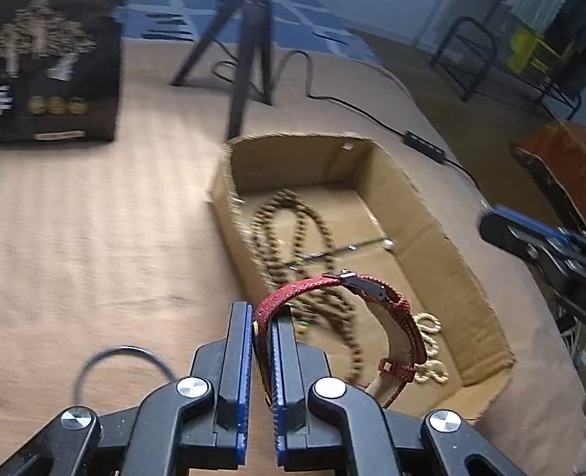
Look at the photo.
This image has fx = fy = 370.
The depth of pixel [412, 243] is 341 mm.
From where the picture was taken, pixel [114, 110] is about 296 mm away.
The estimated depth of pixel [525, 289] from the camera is 428 mm.
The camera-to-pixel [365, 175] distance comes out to 375 mm.
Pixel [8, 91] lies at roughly 238 mm from the camera.
